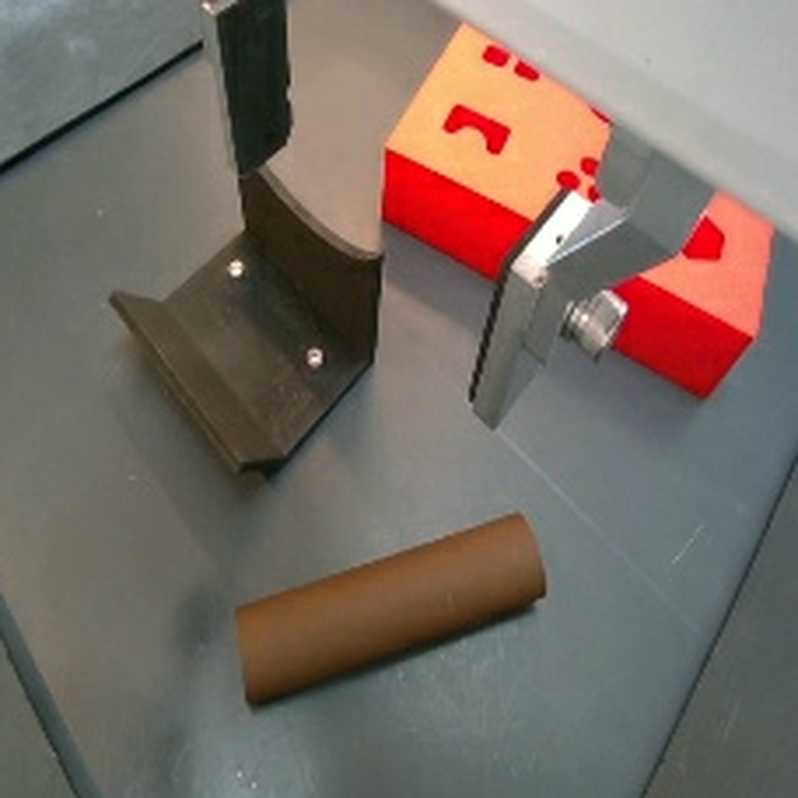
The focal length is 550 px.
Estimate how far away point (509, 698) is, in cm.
26.1
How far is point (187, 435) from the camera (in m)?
0.321
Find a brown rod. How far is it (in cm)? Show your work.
Position in the image: (299, 638)
Edges: (241, 658), (540, 556)
Apparent size = sqrt((540 - 241)^2 + (658 - 556)^2) = 316 px
Real size ≈ 14.8 cm
Depth = focal length * real size / apparent size = 550 * 14.8 / 316 = 25.8 cm
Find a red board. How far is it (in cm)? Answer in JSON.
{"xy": [484, 145], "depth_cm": 35.9}
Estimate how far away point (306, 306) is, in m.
0.354
